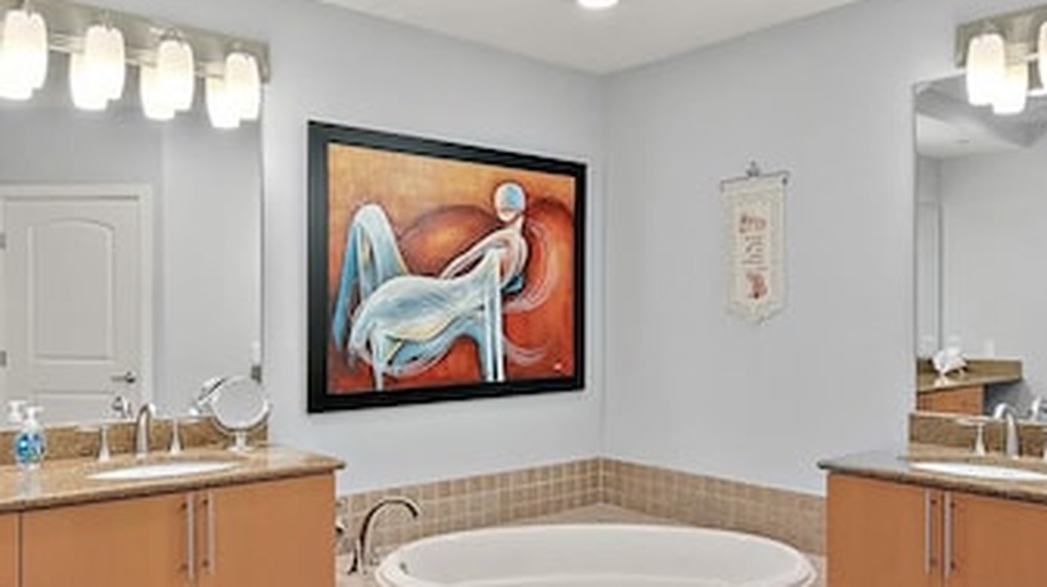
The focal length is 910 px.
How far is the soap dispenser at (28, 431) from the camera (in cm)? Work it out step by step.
Opposite edges: (24, 402), (27, 468)
True size ≈ 19.0 cm
Size in the image = √((27 − 24)² + (468 − 402)²) = 66 px
Depth = focal length × true size ÷ size in the image = 910 × 19.0 ÷ 66 = 262.0 cm
